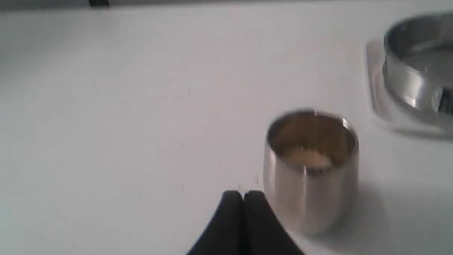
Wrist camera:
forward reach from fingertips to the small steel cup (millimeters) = 119
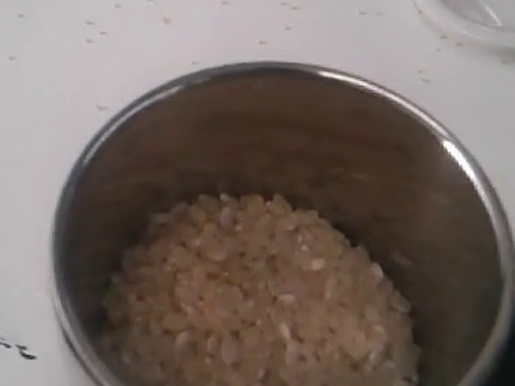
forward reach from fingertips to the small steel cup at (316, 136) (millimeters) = 23
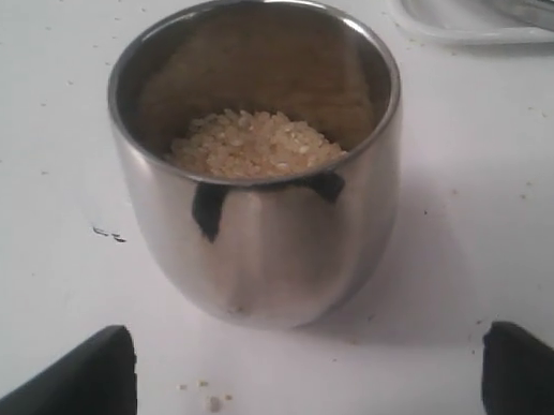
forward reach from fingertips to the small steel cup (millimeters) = 8
